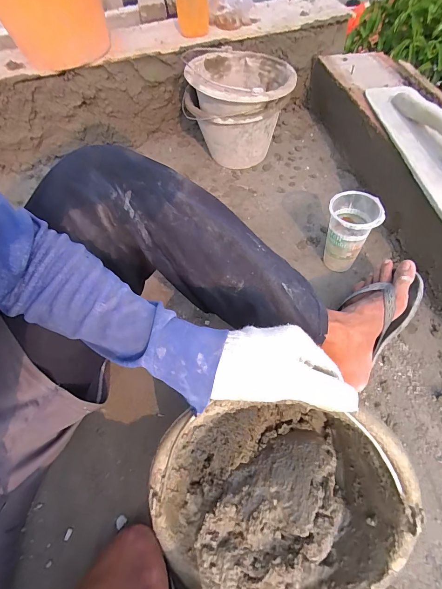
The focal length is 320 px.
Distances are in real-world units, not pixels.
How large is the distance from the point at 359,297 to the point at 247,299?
0.234m

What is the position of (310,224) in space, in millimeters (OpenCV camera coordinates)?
(212, -165, 754)

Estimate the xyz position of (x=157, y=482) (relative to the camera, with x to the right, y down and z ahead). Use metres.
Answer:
(-0.065, 0.192, 0.339)

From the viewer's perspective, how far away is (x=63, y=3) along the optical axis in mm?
636

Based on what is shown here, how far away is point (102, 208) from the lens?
384 mm

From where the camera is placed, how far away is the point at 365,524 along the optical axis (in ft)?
1.203

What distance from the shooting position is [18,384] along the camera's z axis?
388 millimetres

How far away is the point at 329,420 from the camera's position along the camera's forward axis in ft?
1.489

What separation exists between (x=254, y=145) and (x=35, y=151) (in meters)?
0.600

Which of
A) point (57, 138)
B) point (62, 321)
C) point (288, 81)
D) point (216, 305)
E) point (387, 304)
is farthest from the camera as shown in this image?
point (57, 138)

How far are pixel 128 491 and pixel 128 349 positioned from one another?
1.000 feet

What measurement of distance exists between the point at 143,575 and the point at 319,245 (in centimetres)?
62.6

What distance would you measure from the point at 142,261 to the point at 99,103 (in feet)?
2.073

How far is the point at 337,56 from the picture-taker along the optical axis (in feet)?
2.856

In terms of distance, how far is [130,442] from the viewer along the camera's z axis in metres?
0.536

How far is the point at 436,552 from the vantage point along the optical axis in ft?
1.412

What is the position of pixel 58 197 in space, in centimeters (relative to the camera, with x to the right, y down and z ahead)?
(-18.7, -11.2, 37.3)

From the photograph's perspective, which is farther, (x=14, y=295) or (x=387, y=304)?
(x=387, y=304)

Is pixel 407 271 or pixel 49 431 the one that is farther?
pixel 407 271

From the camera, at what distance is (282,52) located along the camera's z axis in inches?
31.28

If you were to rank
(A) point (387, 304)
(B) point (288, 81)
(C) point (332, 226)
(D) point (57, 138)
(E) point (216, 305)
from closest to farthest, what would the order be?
(E) point (216, 305)
(A) point (387, 304)
(C) point (332, 226)
(B) point (288, 81)
(D) point (57, 138)

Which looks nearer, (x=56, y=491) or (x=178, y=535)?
(x=178, y=535)

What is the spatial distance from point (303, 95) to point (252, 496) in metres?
1.029
